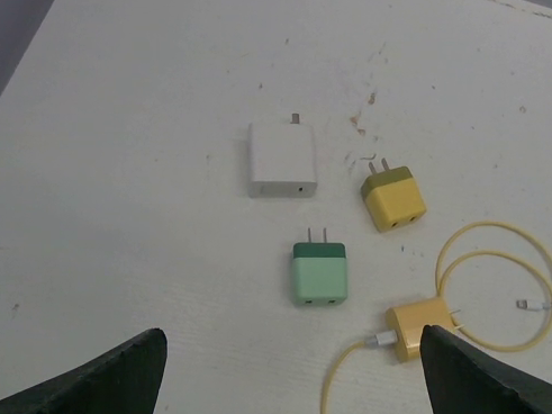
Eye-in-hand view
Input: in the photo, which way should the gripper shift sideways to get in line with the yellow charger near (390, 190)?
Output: right
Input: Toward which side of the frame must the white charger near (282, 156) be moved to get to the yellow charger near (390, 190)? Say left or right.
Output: right
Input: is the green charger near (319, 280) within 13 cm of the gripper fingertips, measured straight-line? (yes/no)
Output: no
